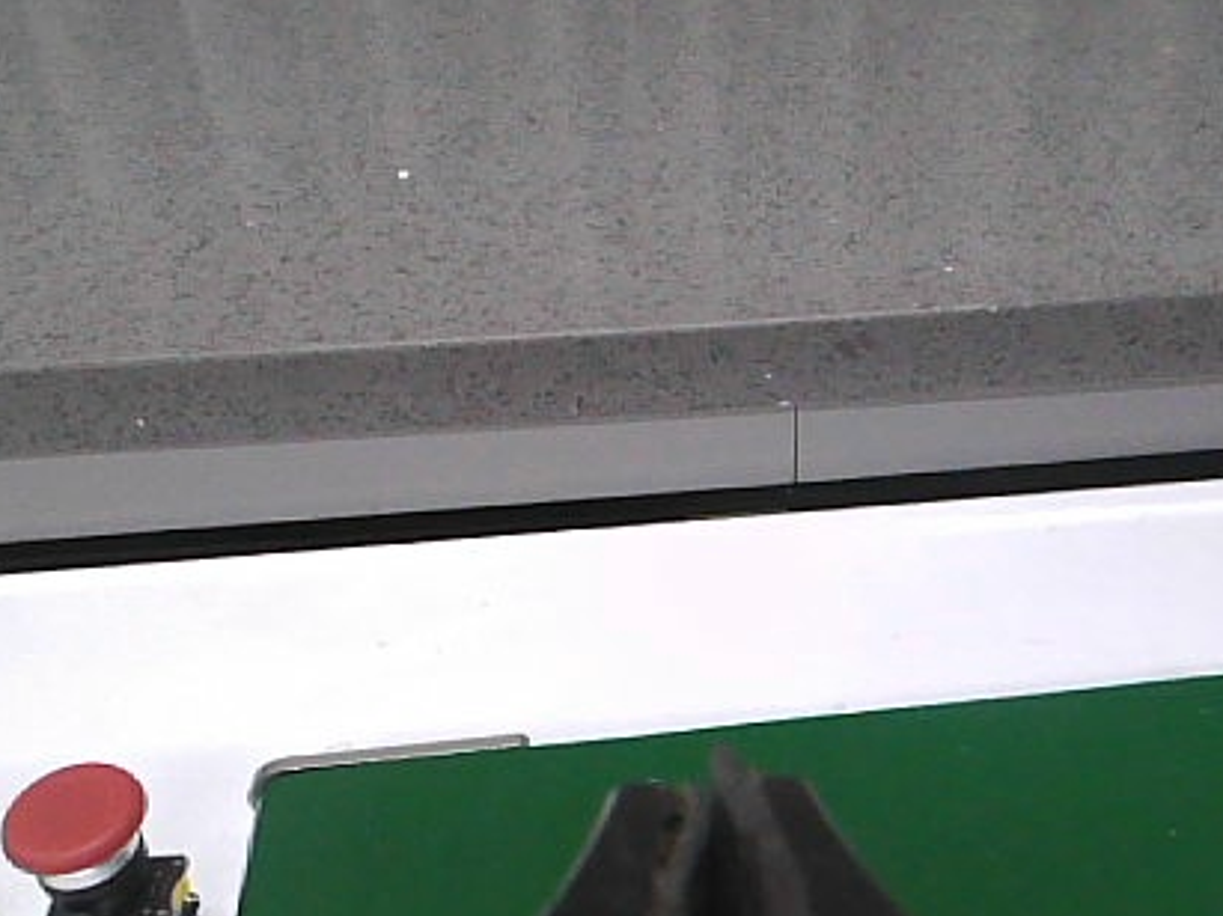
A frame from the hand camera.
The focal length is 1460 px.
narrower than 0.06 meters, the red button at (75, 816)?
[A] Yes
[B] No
A
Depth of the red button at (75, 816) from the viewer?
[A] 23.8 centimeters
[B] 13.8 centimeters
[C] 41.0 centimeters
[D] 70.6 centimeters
C
